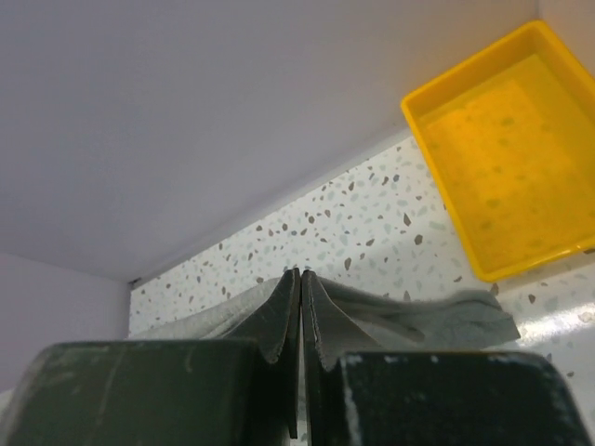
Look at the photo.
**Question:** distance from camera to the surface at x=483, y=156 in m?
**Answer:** 0.616m.

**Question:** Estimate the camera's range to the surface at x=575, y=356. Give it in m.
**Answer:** 0.464m.

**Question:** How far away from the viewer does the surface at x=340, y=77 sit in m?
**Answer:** 0.620m.

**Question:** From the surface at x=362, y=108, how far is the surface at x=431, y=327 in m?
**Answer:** 0.409m.

